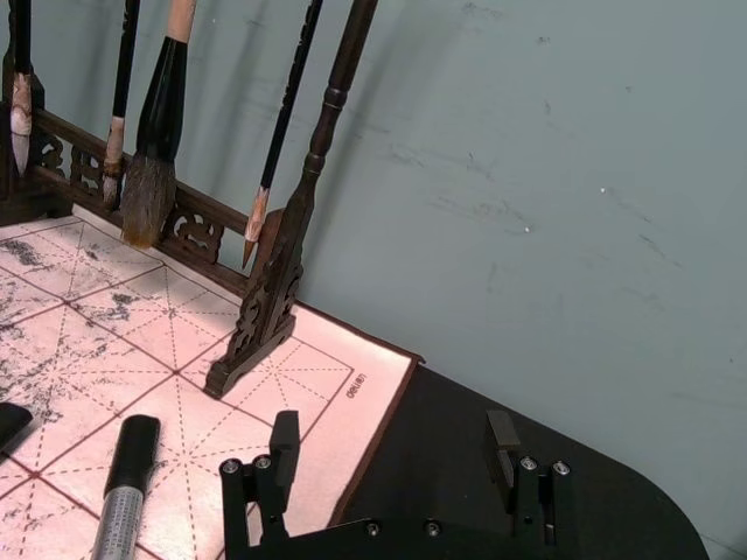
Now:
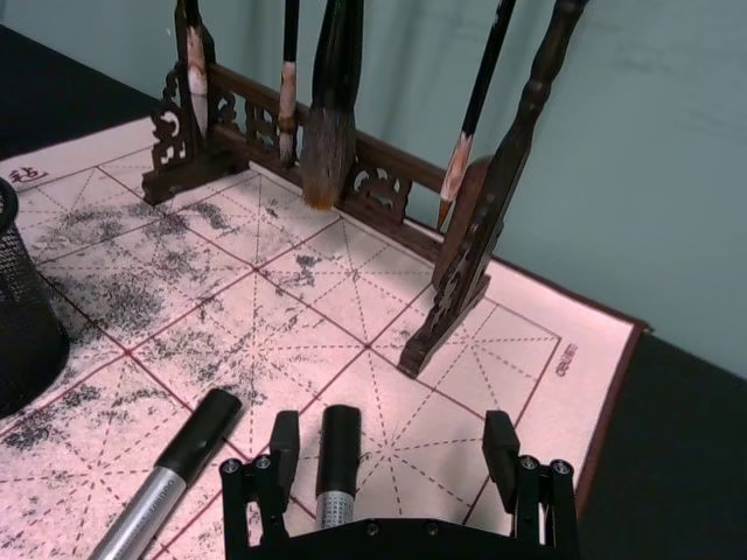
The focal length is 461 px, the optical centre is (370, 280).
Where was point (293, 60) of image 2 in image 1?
[122, 116]
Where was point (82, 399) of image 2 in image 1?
out of view
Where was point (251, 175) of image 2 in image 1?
[73, 221]
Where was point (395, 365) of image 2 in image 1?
[201, 388]
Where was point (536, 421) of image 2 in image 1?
[324, 431]
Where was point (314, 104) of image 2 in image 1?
[138, 152]
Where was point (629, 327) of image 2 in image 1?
[408, 360]
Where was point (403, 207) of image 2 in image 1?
[216, 249]
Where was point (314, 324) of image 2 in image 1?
[124, 353]
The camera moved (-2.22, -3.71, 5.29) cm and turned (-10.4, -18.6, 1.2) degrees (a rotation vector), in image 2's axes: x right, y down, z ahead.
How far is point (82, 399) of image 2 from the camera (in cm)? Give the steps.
In image 1: out of view, so can't triangulate
Estimated depth ≈ 23.3 cm
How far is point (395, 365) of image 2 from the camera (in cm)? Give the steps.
In image 1: (201, 388)
Lens distortion: small
Corrected for the turn = (201, 388) rotated by (10.4, 18.6, -1.2) degrees = (361, 300)
Disparity in y = 300 - 365 = -65 px
Pixels from centre = 300 - 280 = 20 px
Depth = (focal length × move down - pixels from centre × move ahead) / disparity = (461 × (-3.71) - 20 × 5.29) / (-65) = (-1710.31 - 105.8) / (-65) = -1816.11 / (-65) = 27.9 cm
